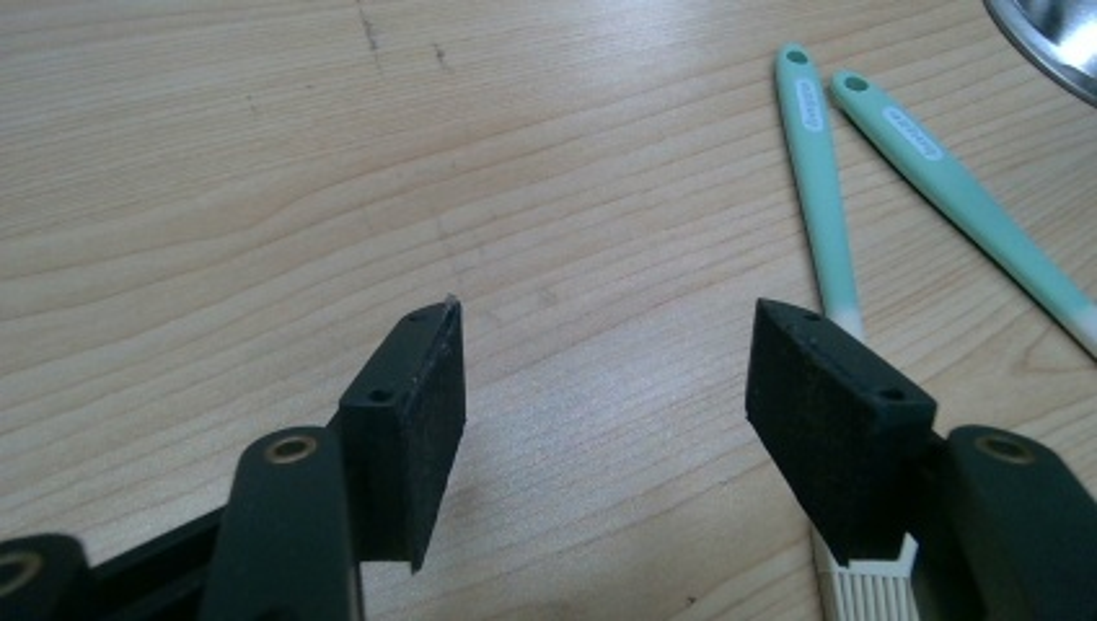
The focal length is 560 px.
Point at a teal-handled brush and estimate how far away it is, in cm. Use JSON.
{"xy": [818, 195], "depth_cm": 16.9}
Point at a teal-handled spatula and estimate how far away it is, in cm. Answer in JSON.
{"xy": [961, 190], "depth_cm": 17.2}
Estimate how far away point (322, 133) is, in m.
0.173
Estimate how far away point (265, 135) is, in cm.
17.1
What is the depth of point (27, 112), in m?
0.169
